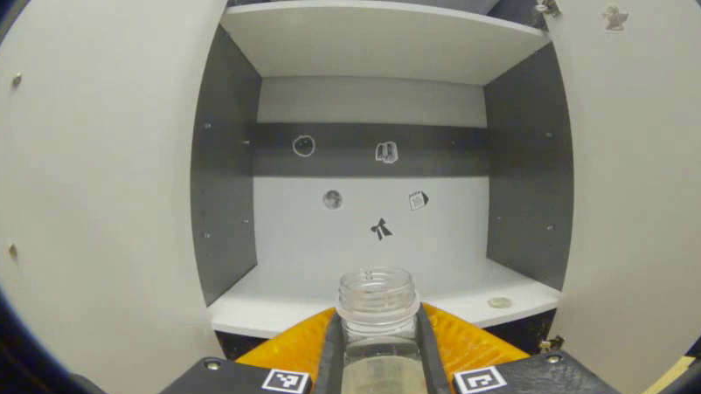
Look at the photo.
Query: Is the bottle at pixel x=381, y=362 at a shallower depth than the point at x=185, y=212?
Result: yep
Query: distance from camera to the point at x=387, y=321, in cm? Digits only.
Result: 10.6
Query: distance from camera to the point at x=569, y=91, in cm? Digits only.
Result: 27.9
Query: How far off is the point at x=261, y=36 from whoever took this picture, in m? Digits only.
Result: 0.367
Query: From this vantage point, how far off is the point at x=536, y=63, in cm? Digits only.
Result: 34.9
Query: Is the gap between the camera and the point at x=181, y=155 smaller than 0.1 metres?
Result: nope
